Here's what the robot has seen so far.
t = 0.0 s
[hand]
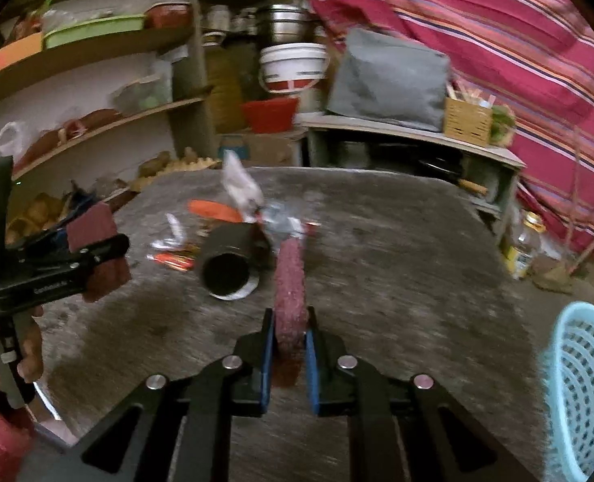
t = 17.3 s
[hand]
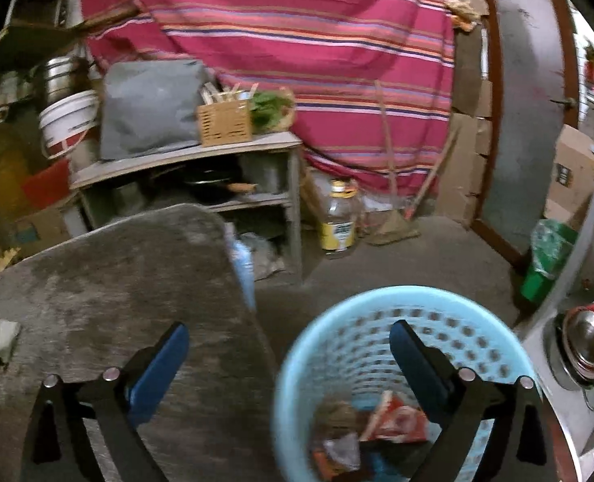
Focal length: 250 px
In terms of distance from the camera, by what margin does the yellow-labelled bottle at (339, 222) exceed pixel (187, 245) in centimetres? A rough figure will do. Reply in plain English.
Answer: From the camera, the yellow-labelled bottle at (339, 222) is more distant than pixel (187, 245) by 71 cm.
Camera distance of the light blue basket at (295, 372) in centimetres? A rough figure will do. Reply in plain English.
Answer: The light blue basket at (295, 372) lies at roughly 17 cm from the camera.
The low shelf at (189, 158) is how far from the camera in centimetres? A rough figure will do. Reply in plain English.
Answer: By my estimate, the low shelf at (189, 158) is 64 cm from the camera.
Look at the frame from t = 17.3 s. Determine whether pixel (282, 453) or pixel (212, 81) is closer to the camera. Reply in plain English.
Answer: Between pixel (282, 453) and pixel (212, 81), the lens is nearest to pixel (282, 453).
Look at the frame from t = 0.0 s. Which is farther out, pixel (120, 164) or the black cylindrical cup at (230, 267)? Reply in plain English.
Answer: Comparing the black cylindrical cup at (230, 267) and pixel (120, 164), the more distant object is pixel (120, 164).
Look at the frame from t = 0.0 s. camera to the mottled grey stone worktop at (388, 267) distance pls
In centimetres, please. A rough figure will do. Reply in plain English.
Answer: The estimated depth of the mottled grey stone worktop at (388, 267) from the camera is 26 cm.
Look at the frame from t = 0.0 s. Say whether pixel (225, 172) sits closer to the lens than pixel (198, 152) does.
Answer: Yes
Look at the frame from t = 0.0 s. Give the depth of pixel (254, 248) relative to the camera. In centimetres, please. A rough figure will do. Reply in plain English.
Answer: From the lens, pixel (254, 248) is about 25 cm away.
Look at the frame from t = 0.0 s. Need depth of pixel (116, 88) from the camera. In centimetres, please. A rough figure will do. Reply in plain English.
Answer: Seen from the camera, pixel (116, 88) lies at a depth of 62 cm.
